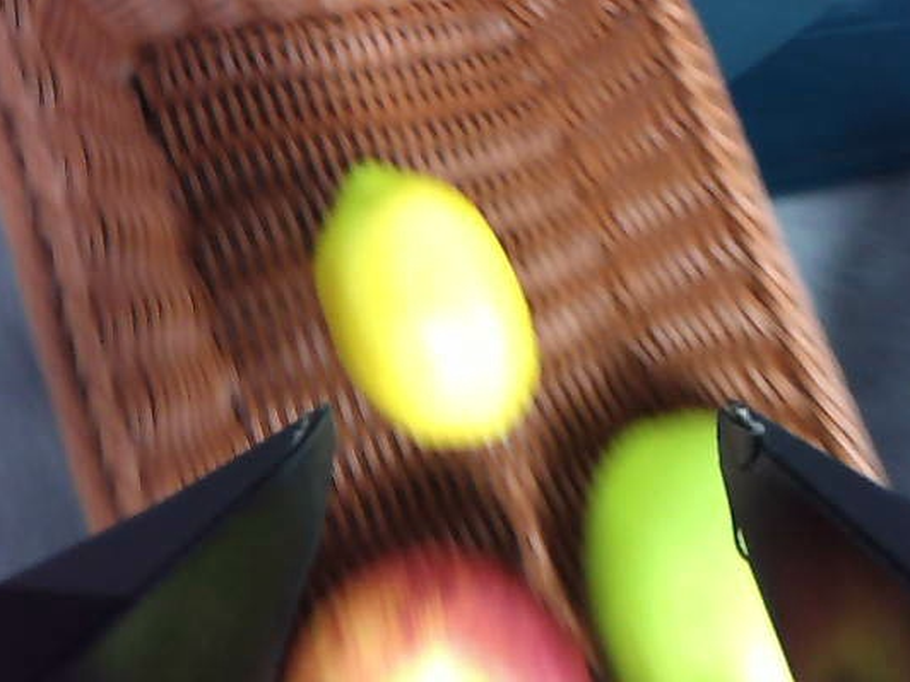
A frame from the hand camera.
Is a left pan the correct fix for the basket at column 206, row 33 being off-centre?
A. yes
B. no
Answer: A
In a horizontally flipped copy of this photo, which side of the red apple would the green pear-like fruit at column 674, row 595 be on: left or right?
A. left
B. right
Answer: A
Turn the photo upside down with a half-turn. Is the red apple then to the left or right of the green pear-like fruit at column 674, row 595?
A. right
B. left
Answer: A
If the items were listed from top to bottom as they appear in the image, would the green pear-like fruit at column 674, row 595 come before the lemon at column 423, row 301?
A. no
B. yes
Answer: A
